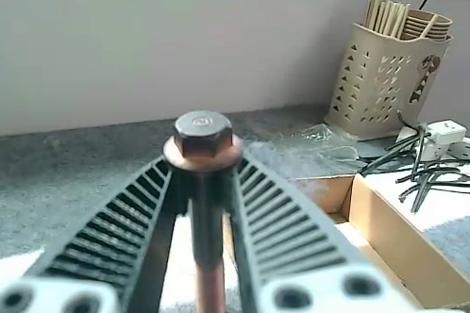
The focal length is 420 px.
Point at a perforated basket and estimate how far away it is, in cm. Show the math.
Position in the image: (388, 73)
Edge pixels: (367, 138), (399, 41)
Span in pixels = √((399 - 367)² + (138 - 41)²) = 102 px
Real span ≈ 15.0 cm
Distance from the camera = focal length × real span / span in pixels = 420 × 15.0 / 102 = 61.8 cm
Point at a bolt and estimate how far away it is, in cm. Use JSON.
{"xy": [203, 134], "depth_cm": 11.4}
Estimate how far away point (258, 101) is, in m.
0.65
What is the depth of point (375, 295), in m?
0.07
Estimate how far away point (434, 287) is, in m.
0.35
